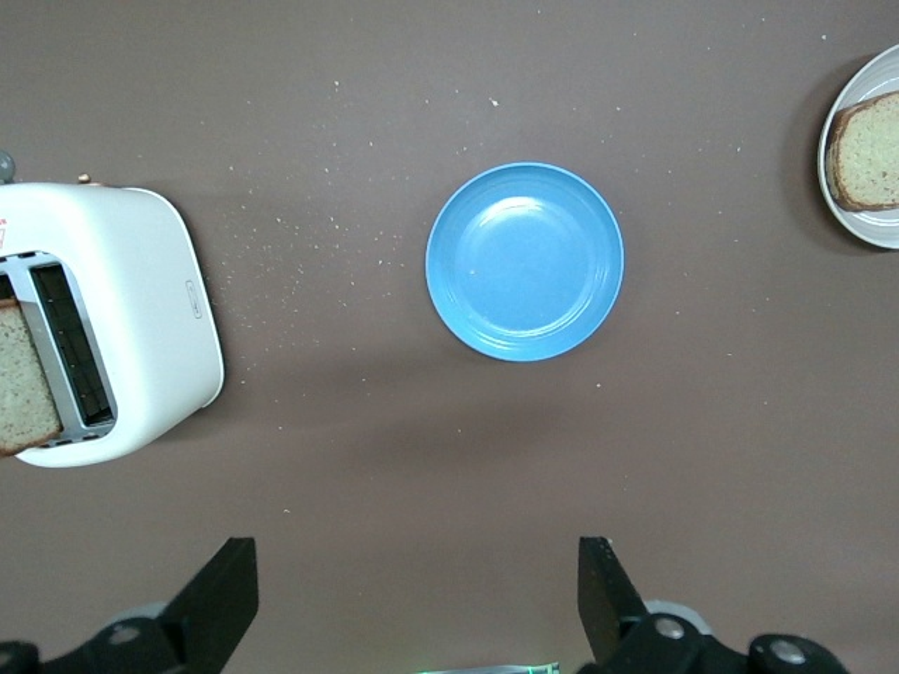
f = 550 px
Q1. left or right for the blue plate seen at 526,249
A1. right

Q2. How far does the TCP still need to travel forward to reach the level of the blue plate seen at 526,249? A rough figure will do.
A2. 40 centimeters

